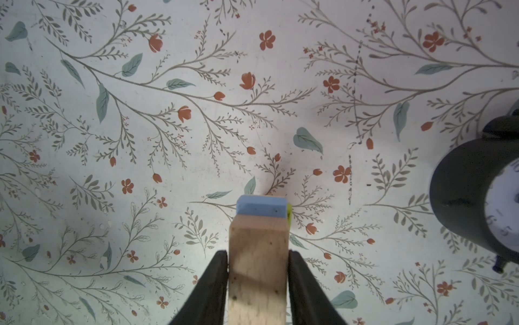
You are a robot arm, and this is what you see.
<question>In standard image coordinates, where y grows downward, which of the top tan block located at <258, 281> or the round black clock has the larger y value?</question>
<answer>the top tan block</answer>
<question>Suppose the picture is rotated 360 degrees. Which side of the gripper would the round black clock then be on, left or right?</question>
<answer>right</answer>
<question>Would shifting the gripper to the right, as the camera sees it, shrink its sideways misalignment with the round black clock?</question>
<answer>yes</answer>
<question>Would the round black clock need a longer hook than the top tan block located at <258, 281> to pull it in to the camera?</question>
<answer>yes</answer>
